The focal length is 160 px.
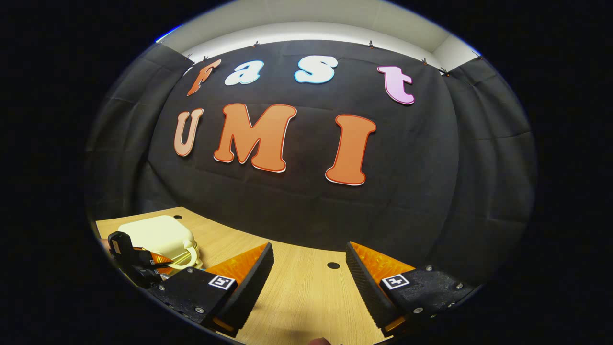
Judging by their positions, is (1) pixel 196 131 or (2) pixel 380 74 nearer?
(2) pixel 380 74

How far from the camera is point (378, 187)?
563 mm

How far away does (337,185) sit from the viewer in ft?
1.903

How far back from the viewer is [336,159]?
0.568 meters

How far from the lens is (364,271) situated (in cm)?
8.6

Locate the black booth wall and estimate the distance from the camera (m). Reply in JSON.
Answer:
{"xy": [306, 201], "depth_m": 0.605}

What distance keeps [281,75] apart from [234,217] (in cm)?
81.3

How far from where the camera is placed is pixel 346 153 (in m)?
0.561

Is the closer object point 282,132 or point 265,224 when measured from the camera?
point 282,132

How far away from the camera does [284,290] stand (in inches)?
13.73

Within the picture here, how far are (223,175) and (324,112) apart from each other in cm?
52.8

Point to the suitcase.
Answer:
[155, 235]

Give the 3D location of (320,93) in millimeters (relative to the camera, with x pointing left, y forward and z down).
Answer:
(-44, 554, -389)

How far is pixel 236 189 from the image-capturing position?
63.3 centimetres

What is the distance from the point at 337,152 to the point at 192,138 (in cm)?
74.5

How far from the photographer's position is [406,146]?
52.7 cm

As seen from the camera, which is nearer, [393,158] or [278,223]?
[393,158]

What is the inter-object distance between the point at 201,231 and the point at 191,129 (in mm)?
612

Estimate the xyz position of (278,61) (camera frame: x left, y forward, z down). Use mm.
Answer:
(159, 581, -685)
